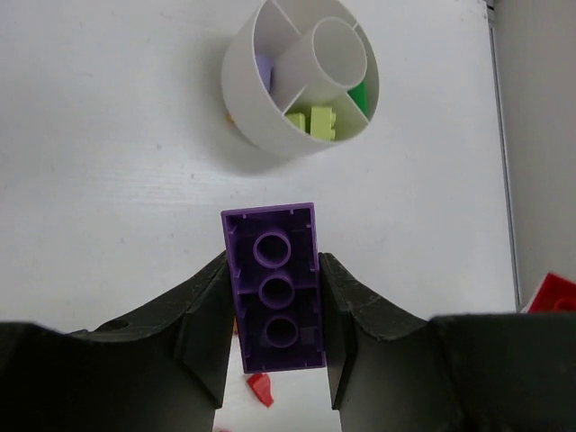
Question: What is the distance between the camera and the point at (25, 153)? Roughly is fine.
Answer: about 0.28 m

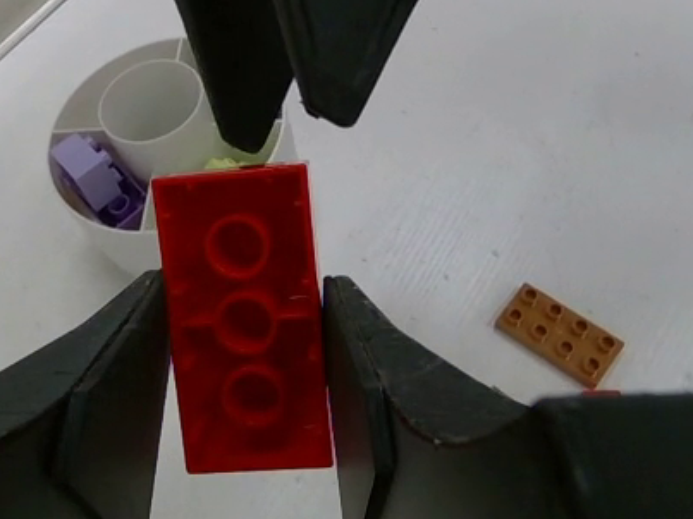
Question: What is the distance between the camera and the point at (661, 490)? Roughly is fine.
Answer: about 0.03 m

